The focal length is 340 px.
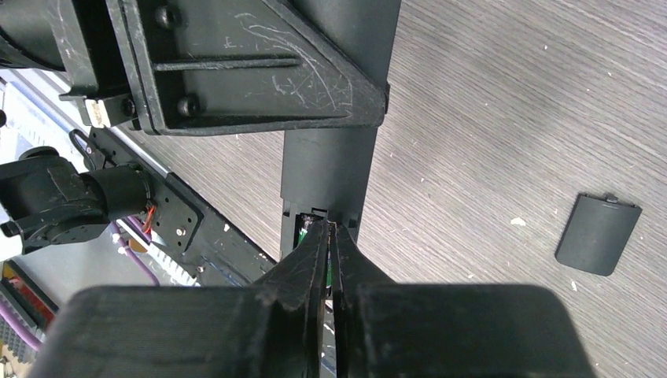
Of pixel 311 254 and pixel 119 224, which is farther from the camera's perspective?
pixel 119 224

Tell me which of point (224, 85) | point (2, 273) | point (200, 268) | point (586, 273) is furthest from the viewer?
point (2, 273)

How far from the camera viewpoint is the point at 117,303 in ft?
0.11

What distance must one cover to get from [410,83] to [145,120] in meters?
0.22

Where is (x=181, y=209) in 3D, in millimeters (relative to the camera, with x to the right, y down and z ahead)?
(-186, 23, 408)

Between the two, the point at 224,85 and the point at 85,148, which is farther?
the point at 85,148

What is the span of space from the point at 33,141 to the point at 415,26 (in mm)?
580

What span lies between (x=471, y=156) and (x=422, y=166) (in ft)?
0.13

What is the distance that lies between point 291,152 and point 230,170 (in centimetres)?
25.3

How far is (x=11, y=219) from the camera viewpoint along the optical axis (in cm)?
29.3

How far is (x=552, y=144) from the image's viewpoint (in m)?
0.25

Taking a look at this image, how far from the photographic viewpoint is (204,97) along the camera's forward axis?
0.13 metres

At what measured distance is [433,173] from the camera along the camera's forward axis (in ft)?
0.95

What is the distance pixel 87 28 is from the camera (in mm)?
104

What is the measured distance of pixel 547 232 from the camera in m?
0.27

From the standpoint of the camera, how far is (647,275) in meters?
0.25

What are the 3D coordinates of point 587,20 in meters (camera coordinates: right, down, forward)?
(0.171, -0.115, 0.227)

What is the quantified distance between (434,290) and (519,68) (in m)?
0.27

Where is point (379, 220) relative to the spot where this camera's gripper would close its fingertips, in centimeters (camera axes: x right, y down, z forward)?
(4.5, 1.2, 17.1)

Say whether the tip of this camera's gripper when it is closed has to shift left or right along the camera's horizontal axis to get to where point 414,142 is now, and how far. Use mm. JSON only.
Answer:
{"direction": "right", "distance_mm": 70}

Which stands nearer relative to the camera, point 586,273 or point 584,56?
point 584,56

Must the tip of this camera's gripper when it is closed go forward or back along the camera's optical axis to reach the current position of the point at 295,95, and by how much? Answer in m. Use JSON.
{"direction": "back", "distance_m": 0.025}

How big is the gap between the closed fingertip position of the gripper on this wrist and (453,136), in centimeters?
17.4

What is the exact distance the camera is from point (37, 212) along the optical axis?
30.5cm

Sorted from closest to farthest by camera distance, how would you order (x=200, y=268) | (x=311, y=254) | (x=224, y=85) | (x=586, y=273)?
(x=311, y=254) < (x=224, y=85) < (x=586, y=273) < (x=200, y=268)

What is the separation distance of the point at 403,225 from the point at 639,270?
176mm

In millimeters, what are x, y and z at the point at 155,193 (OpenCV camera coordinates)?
(-224, 4, 420)
